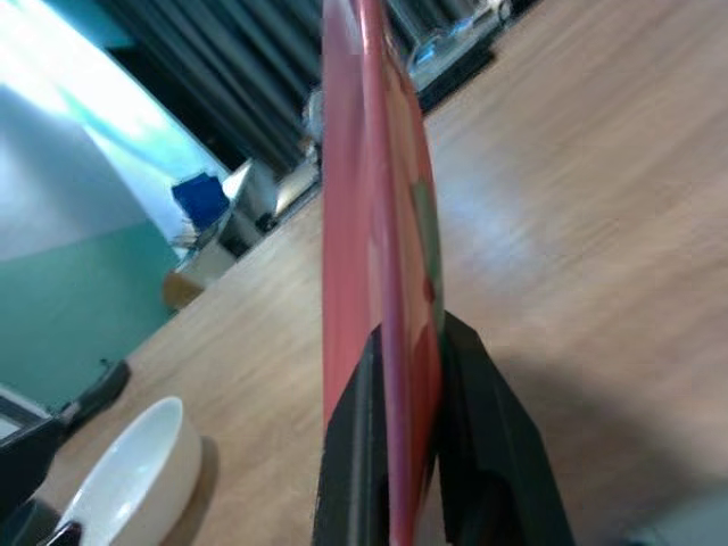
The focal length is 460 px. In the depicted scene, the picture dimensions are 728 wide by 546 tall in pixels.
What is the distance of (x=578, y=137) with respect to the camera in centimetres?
28.3

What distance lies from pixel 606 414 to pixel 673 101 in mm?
186

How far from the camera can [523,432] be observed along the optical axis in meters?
0.070

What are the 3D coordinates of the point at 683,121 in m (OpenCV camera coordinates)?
(0.158, -0.071, 0.226)

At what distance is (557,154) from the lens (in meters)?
0.287

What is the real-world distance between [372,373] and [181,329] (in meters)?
0.709

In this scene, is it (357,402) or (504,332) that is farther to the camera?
(504,332)

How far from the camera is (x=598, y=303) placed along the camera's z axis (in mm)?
182

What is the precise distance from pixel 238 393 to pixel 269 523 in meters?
0.156

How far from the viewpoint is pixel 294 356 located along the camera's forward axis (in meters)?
0.364

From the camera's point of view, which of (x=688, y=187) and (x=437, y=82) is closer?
(x=688, y=187)

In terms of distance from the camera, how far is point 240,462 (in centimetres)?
29.8

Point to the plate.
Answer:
(375, 228)

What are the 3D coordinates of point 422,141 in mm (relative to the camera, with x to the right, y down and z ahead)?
(15, -31, 116)

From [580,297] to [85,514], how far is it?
1.263 feet

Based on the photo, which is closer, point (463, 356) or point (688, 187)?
point (463, 356)

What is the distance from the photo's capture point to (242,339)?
475mm

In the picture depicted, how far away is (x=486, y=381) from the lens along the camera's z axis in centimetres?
7.7
